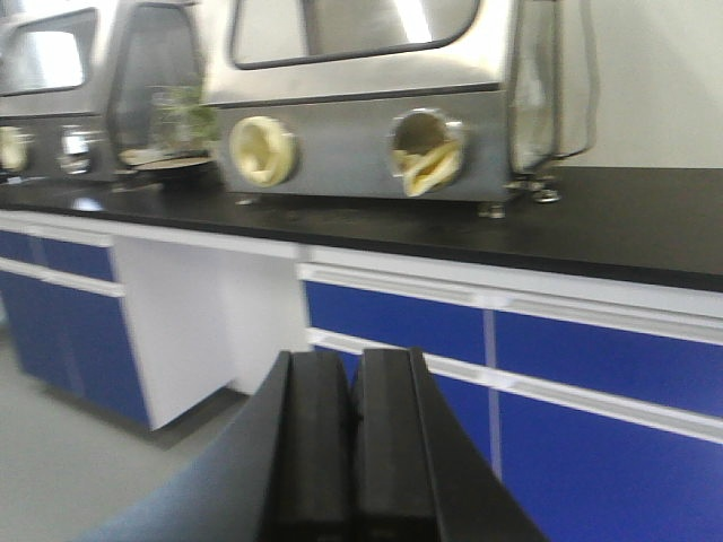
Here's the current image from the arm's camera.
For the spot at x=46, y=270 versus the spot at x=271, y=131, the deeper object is the spot at x=46, y=270.
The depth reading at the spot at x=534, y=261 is 80.3 cm.
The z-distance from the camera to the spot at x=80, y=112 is 164.1 cm.
